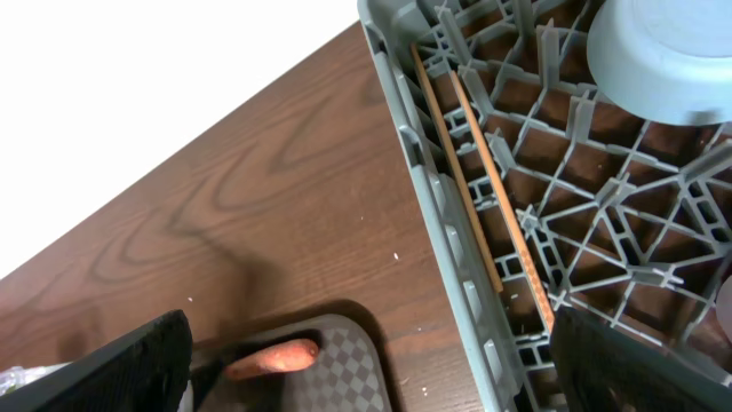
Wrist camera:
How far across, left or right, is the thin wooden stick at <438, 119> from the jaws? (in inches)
The horizontal offset in the image from the tool tip to the thin wooden stick at <438, 119> is 2.6in to the right.
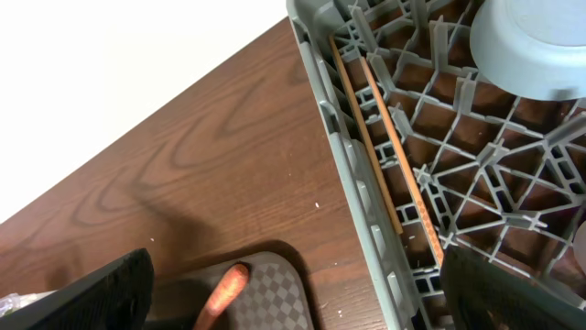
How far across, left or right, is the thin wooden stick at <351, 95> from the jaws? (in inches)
The horizontal offset in the image from the tool tip to the thin wooden stick at <351, 95> is 2.6in to the right.
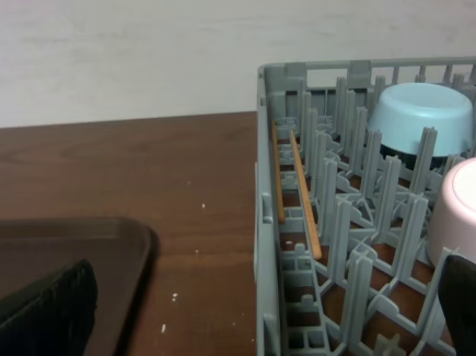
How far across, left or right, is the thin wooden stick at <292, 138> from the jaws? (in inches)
The horizontal offset in the image from the tool tip to the thin wooden stick at <292, 138> is 1.7in to the right.
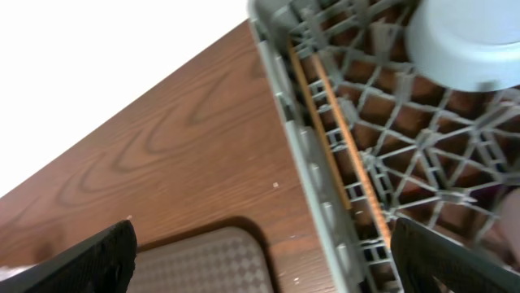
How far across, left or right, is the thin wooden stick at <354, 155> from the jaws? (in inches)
The horizontal offset in the image from the tool tip to the thin wooden stick at <354, 155> is 4.2in to the right.
